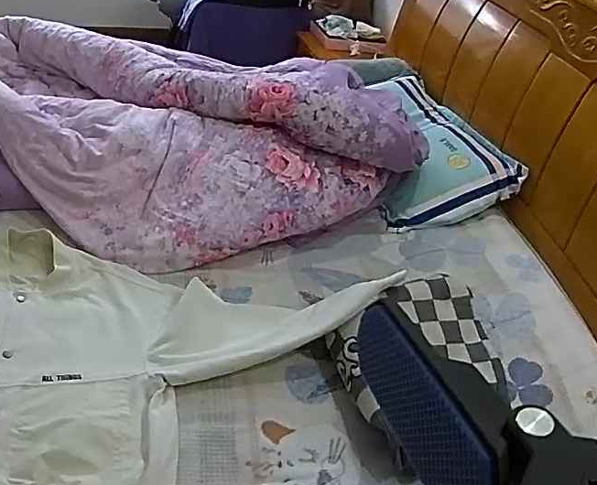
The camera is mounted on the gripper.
Where along the depth axis is the point at (296, 383), counting from the camera? [feet] Roughly is fine. Spell it out.
Answer: three feet
Is the separation between the point at (457, 242) and the camera under 9.3 feet? Return a boolean.
Answer: true
I want to know how far the point at (276, 174) is from the camera. [feet] Roughly is fine. Spell it out.
Answer: four feet
Is it more than 20 feet from the camera to the point at (227, 26)? Return a boolean.
Answer: false
Report the depth value at the point at (571, 365). [feet] Roughly is fine. Spell it out.
Answer: three feet
What distance is the point at (211, 56) from the camera at? [feet] Roughly is fine. Spell it out.
Answer: eight feet
